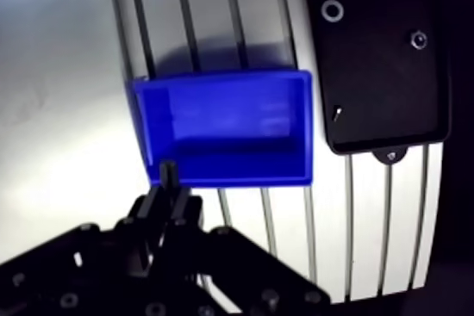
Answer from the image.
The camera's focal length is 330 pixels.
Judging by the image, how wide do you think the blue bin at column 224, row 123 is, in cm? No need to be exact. 10 cm
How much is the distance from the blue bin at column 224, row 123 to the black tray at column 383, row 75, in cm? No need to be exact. 18 cm
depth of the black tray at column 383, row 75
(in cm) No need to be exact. 31 cm
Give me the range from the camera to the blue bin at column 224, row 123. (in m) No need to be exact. 0.35 m
